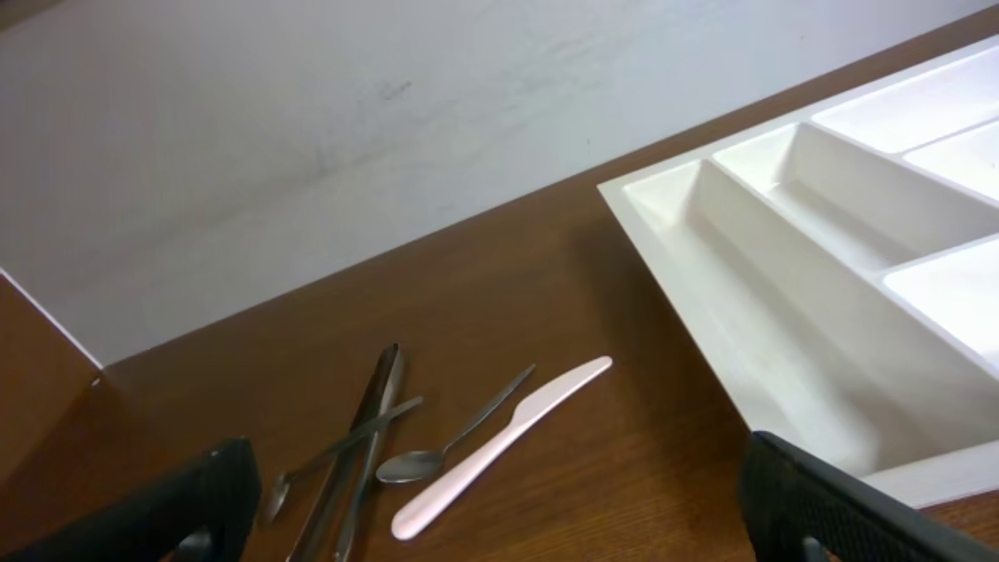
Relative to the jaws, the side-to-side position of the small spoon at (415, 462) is 0.06 meters to the left.
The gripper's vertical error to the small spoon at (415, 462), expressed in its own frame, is 0.18 meters down.
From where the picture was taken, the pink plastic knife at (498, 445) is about 0.32 meters away.
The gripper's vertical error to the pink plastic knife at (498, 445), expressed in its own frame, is 0.16 meters down.
